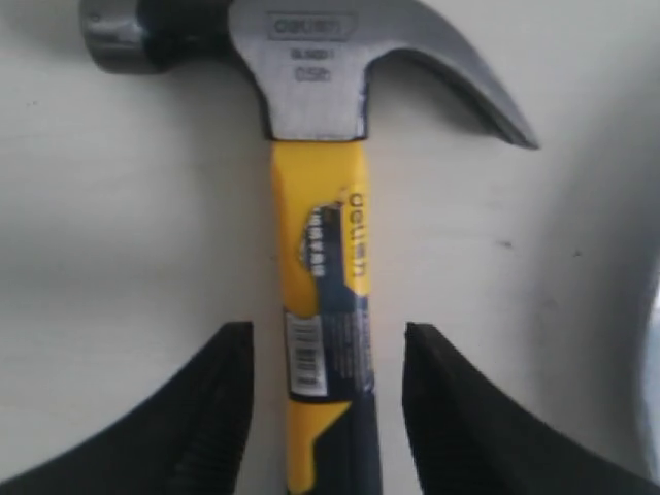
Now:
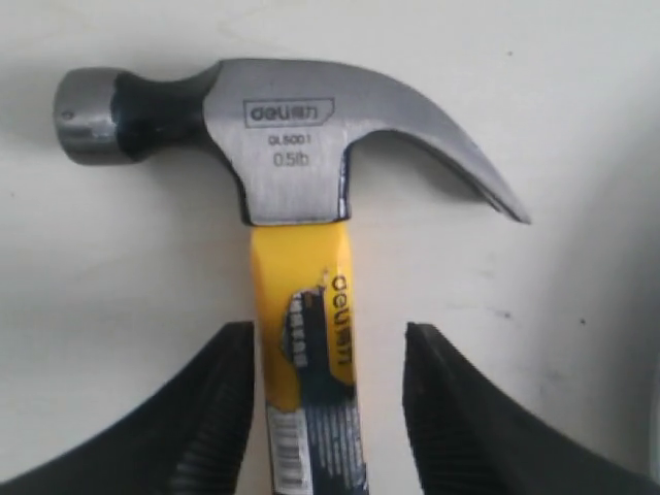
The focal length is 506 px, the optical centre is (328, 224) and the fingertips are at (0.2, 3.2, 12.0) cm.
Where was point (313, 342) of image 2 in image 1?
[330, 254]
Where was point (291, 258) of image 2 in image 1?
[310, 173]
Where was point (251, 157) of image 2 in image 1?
[273, 70]
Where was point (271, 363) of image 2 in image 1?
[291, 272]
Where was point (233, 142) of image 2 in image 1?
[257, 54]
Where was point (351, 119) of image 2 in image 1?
[372, 36]
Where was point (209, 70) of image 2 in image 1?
out of view
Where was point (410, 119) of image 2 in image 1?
[429, 39]
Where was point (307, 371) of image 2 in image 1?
[324, 281]
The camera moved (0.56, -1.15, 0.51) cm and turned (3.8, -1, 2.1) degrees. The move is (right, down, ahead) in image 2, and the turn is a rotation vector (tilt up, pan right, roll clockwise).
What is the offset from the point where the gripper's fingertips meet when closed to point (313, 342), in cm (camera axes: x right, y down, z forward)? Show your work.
Match in image 1: (330, 254)
Lens distortion: small
With the camera's turn undone = (330, 254) rotated by (-3.8, 1, -2.1) degrees = (341, 288)
Disparity in y = 288 - 342 = -54 px
Pixels from centre = 288 - 224 = 64 px
Depth = (focal length * move down - pixels from centre * move ahead) / disparity = (506 * (-1.15) - 64 * 0.51) / (-54) = (-581.9 - 32.64) / (-54) = -614.54 / (-54) = 11.4 cm
Right of the camera = (x - centre x) * depth / focal length = (313 - 328) * 11.4 / 506 = -0.3 cm
Down from the camera = (y - centre y) * depth / focal length = (342 - 224) * 11.4 / 506 = 2.7 cm
From the fingertips = (right, down, depth) - fingertips = (-0.3, 2.7, 11.4) - (0.2, 3.2, 12.0) = (-0.5, -0.5, -0.6) cm
Between the fingers? yes
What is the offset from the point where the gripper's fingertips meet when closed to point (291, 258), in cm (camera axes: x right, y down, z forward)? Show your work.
Match in image 1: (310, 173)
Lens distortion: small
With the camera's turn undone = (310, 173) rotated by (-3.8, 1, -2.1) degrees = (318, 207)
Disparity in y = 207 - 258 = -51 px
Pixels from centre = 207 - 224 = -17 px
Depth = (focal length * move down - pixels from centre * move ahead) / disparity = (506 * (-1.15) - (-17) * 0.51) / (-51) = (-581.9 - (-8.67)) / (-51) = -573.23 / (-51) = 11.2 cm
Right of the camera = (x - centre x) * depth / focal length = (291 - 328) * 11.2 / 506 = -0.8 cm
Down from the camera = (y - centre y) * depth / focal length = (258 - 224) * 11.2 / 506 = 0.8 cm
From the fingertips = (right, down, depth) - fingertips = (-0.8, 0.8, 11.2) - (0.2, 3.2, 12.0) = (-1.0, -2.4, -0.8) cm
Between the fingers? no
